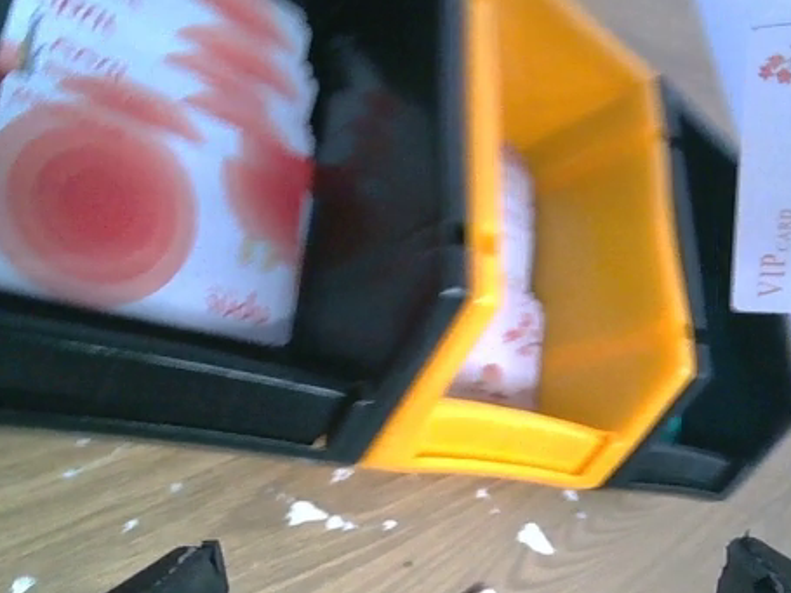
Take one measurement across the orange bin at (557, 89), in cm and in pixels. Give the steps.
Real span ≈ 18.6 cm
Edge pixels: (517, 478), (604, 31)
Apparent span = √((604 − 517)² + (478 − 31)²) = 455 px
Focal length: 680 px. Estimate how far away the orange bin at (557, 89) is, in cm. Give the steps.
Depth = focal length × real span / apparent span = 680 × 18.6 / 455 = 27.8 cm
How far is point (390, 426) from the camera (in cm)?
20.2
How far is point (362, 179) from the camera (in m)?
0.217
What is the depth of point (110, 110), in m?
0.189
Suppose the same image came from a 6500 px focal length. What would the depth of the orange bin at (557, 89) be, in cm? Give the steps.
Depth = focal length × real span / apparent span = 6500 × 18.6 / 455 = 265.7 cm
